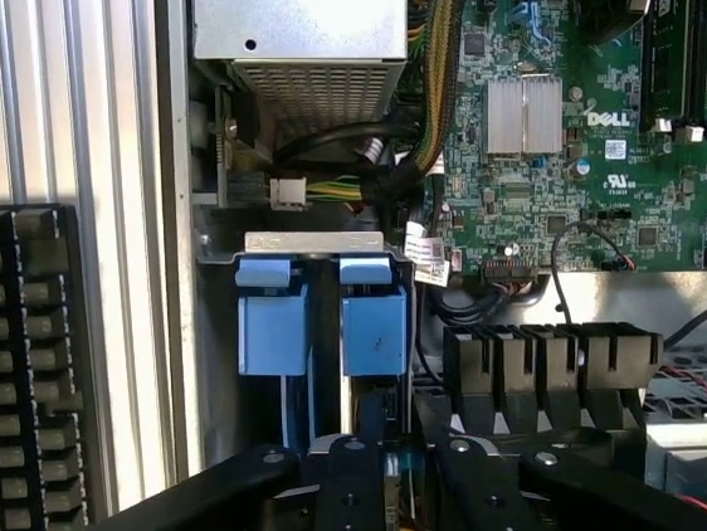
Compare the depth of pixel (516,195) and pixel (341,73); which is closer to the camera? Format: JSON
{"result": "pixel (341,73)"}

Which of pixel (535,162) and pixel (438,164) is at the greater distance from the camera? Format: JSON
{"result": "pixel (535,162)"}

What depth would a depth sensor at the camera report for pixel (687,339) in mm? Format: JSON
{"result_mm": 315}

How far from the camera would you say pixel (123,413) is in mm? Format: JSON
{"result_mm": 332}

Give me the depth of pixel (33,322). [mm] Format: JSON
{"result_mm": 286}

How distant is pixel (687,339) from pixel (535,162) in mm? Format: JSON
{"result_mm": 154}

